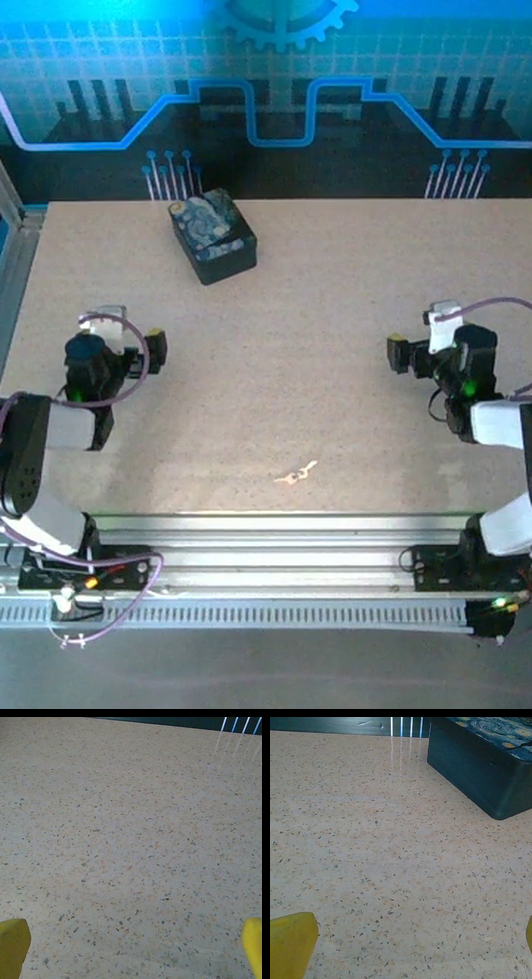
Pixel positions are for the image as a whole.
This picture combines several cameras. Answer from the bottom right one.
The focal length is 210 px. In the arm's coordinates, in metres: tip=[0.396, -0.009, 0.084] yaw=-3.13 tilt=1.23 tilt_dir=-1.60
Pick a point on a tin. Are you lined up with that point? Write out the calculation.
Tin: pixel (500, 777)
Where the gripper would land if lowered straight down: (410, 969)
Offset right in the picture ≈ 0.088 m
Offset up in the picture ≈ 0.176 m
Picture right, in the arm's axes = (cos(yaw), sin(yaw)) = (cos(-3.13), sin(-3.13)) = (-1.000, -0.012)
Picture up, in the arm's axes = (-sin(yaw), cos(yaw)) = (0.012, -1.000)
Move = offset right × picture right + offset up × picture up = 0.088 × (-1.000, -0.012) + 0.176 × (0.012, -1.000) = (-0.086, -0.177) m
New position = tip + move = (0.396, -0.009) + (-0.086, -0.177) = (0.310, -0.186) m
Distance to move = √((-0.086)² + (-0.177)²) = 0.197 m
Lined up (within 0.02 m)? 0.197 ≥ 0.02, so no
